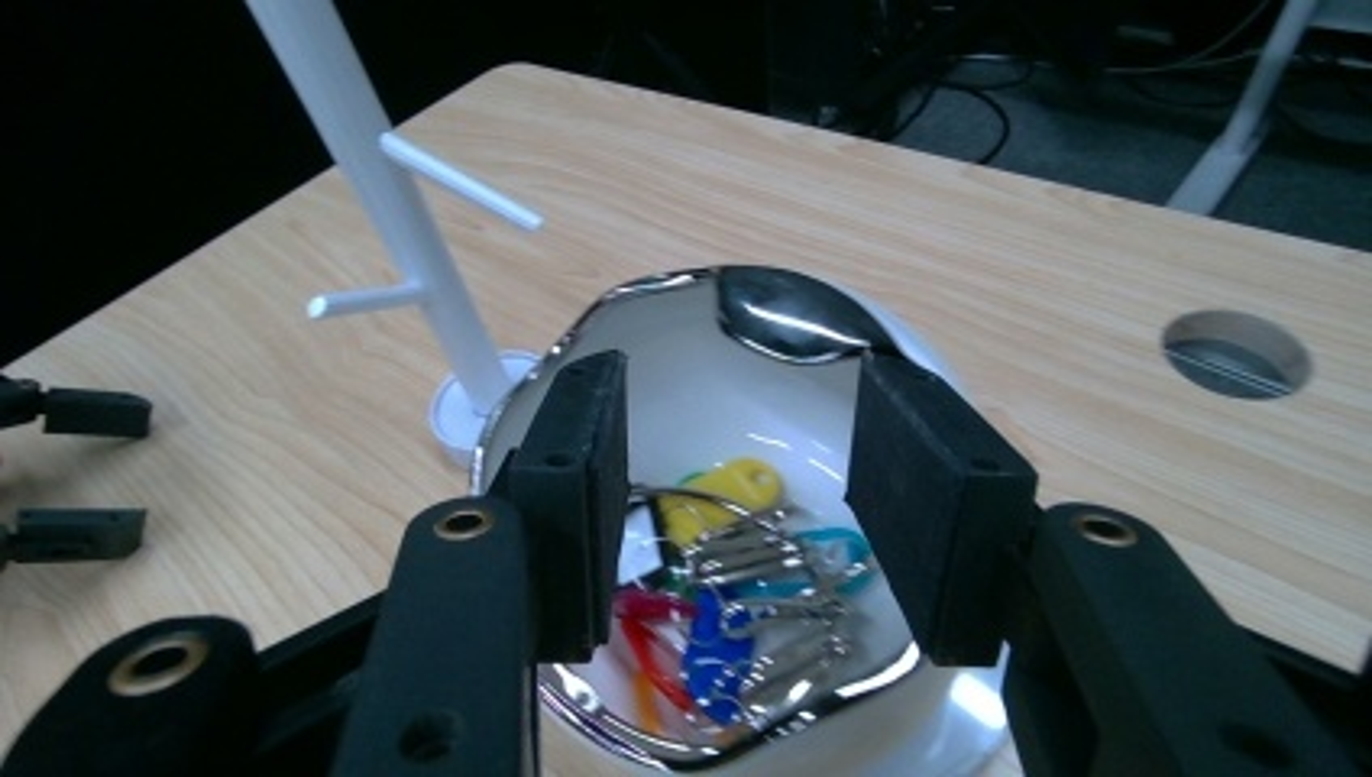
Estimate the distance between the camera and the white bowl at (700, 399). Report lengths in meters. 0.231 m
